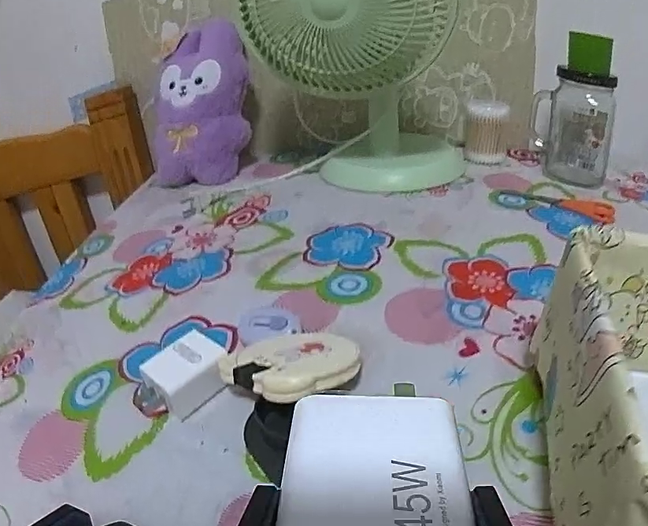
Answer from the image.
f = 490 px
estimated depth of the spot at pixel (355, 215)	48.0 cm
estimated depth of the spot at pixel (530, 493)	20.0 cm
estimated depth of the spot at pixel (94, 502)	22.3 cm
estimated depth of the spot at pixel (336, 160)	57.1 cm
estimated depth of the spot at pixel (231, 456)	24.2 cm
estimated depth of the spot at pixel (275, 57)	46.6 cm
